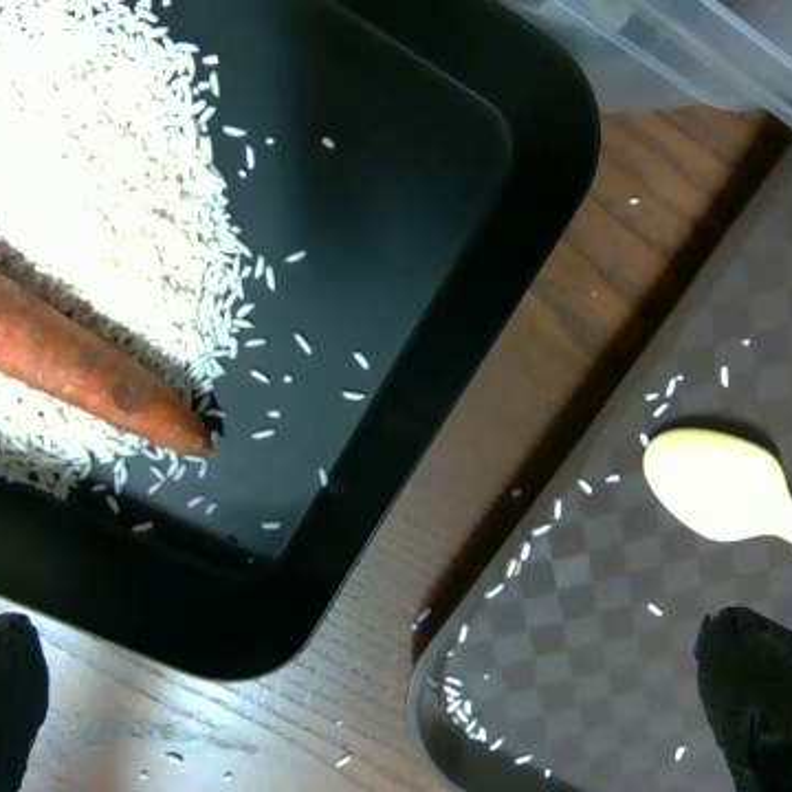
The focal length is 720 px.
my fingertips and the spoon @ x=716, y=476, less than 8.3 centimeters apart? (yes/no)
no
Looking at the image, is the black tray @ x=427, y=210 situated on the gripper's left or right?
right
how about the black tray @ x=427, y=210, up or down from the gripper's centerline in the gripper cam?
up
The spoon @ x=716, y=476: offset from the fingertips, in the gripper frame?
12 centimeters right / 6 centimeters down / 13 centimeters forward
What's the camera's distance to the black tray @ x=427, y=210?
21 centimeters
